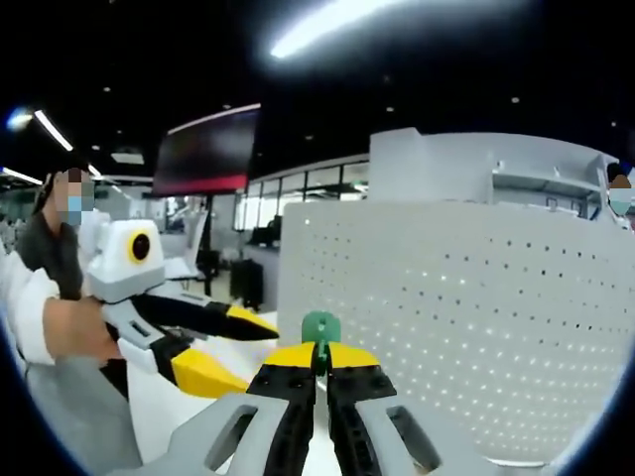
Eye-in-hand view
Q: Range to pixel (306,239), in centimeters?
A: That's 40.1 cm.
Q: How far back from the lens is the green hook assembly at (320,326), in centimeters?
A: It's 12.7 cm away.
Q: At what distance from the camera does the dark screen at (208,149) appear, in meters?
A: 0.666 m from the camera.
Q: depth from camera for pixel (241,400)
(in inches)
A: Depth: 2.0 in.
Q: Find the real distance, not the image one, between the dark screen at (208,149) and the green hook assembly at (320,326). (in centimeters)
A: Roughly 80.9 cm in a straight line.
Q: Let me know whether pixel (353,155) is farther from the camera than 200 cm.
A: yes
